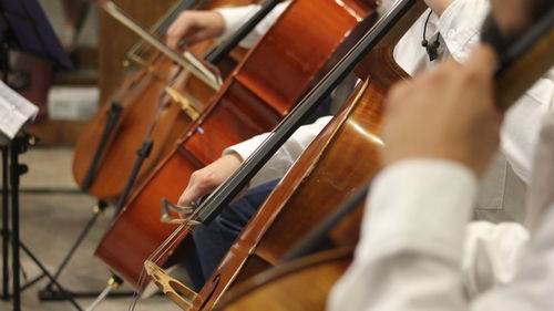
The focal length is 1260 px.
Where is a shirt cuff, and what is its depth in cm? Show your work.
Pixel: (421, 207)
Edges: (362, 227), (476, 188)
Size in pixels = √((476 - 362)² + (227 - 188)²) = 120 px
True size ≈ 11.1 cm
Depth = focal length · true size / size in pixels = 1260 · 11.1 / 120 = 116.5 cm
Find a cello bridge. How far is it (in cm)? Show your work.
Pixel: (172, 287)
Edges: (144, 263), (193, 306)
Size in pixels = √((193 - 144)² + (306 - 263)²) = 65 px
True size ≈ 8.9 cm
Depth = focal length · true size / size in pixels = 1260 · 8.9 / 65 = 172.5 cm
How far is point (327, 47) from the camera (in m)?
2.232
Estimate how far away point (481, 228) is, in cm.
141.0
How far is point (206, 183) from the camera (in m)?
1.840
